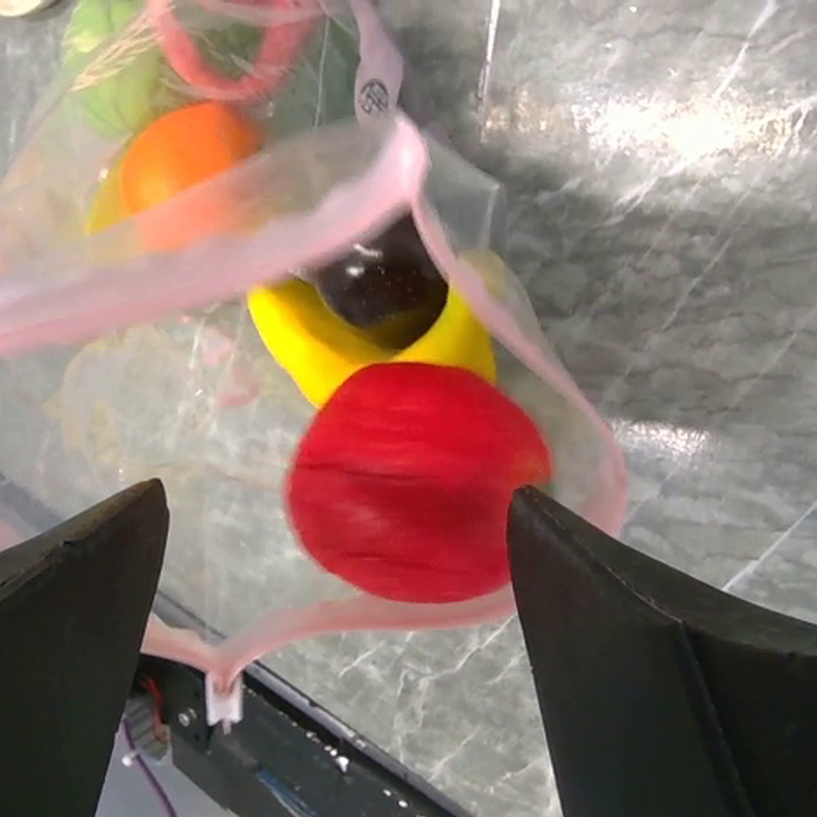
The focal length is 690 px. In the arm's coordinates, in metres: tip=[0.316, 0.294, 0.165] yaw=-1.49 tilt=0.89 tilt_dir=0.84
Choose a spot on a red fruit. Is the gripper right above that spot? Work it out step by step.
Red fruit: at (413, 481)
Spot straight below the gripper: (384, 479)
Gap right in the image ≈ 0.007 m
Gap up in the image ≈ -0.001 m
Image right, in the arm's axes = (cos(yaw), sin(yaw)) = (cos(-1.49), sin(-1.49)) = (0.081, -0.997)
Image up, in the arm's axes = (-sin(yaw), cos(yaw)) = (0.997, 0.081)
Move = gap right × image right + gap up × image up = 0.007 × (0.081, -0.997) + (-0.001) × (0.997, 0.081) = (0.000, -0.007) m
Goal = tip + move = (0.316, 0.294) + (0.000, -0.007) = (0.316, 0.287) m
Length of the move = √(0.000² + (-0.007)²) = 0.007 m
Lined up (within 0.02 m)? 0.007 < 0.02, so yes
